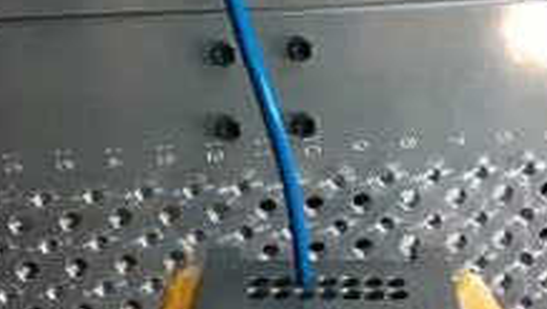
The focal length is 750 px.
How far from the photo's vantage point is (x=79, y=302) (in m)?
0.322

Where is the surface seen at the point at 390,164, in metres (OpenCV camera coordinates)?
(0.048, 0.004, 0.311)

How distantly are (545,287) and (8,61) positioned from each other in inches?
9.50

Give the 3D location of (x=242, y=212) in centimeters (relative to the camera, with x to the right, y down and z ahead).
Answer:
(-1.3, 2.4, 31.5)

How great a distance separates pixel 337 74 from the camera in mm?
304

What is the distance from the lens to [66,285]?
32.0cm

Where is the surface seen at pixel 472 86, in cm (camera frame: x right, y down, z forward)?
(8.1, -2.8, 30.5)

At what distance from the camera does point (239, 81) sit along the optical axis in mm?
304

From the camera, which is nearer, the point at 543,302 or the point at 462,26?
the point at 462,26

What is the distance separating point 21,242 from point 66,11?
9.6 centimetres

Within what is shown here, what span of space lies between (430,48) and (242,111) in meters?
0.080

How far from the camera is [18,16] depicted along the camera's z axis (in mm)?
299

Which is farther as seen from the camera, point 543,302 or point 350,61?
point 543,302

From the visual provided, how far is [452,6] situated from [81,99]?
0.496 feet

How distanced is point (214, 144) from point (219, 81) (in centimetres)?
2.6

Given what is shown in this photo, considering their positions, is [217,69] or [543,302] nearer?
[217,69]

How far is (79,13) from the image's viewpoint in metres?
0.299

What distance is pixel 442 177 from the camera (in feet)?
1.025

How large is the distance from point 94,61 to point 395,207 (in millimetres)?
135

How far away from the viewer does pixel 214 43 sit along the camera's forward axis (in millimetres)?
301

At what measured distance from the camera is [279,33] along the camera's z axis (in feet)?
0.985
